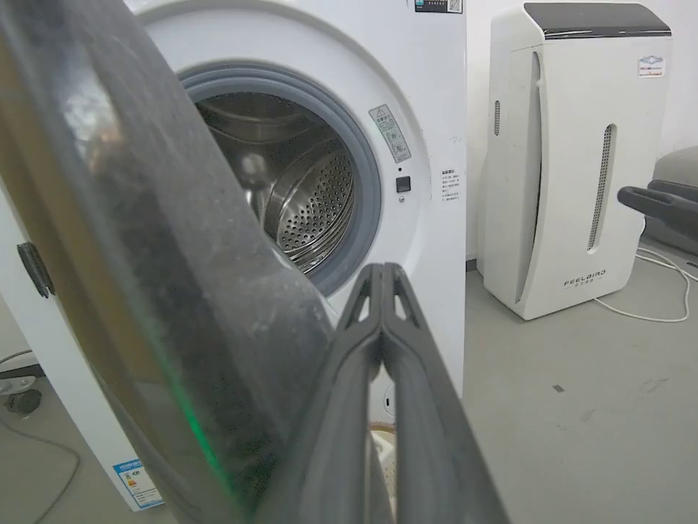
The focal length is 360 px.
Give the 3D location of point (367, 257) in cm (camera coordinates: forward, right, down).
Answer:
(53.9, 2.7, -0.7)

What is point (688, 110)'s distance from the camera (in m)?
1.119

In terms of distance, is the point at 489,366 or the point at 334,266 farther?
the point at 489,366

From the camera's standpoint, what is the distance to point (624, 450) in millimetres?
567

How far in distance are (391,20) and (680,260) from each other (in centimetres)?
128.1

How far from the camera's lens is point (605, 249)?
33.68 inches

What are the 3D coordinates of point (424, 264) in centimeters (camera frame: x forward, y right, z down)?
(55.1, 11.8, 0.5)

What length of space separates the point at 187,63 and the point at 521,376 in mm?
824

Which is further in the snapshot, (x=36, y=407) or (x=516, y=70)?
(x=36, y=407)

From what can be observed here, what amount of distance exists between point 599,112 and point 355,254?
0.633m

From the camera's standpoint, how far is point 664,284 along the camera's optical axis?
0.960 m

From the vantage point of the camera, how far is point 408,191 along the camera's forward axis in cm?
51.7

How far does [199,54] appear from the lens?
0.398 meters

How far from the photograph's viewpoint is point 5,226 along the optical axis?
402 mm

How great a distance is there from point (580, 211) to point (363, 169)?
23.93 inches

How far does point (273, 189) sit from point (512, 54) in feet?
1.973

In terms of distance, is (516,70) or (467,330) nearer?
(516,70)

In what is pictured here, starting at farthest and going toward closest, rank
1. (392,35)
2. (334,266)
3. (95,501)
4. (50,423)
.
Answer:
(50,423) > (95,501) > (334,266) > (392,35)

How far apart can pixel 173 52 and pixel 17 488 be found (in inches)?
33.83

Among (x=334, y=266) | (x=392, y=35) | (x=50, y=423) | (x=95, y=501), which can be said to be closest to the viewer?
(x=392, y=35)

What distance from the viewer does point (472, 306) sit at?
1030mm

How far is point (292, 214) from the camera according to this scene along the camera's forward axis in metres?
0.841

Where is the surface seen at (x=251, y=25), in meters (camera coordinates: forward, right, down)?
(0.396, -0.110, -0.264)
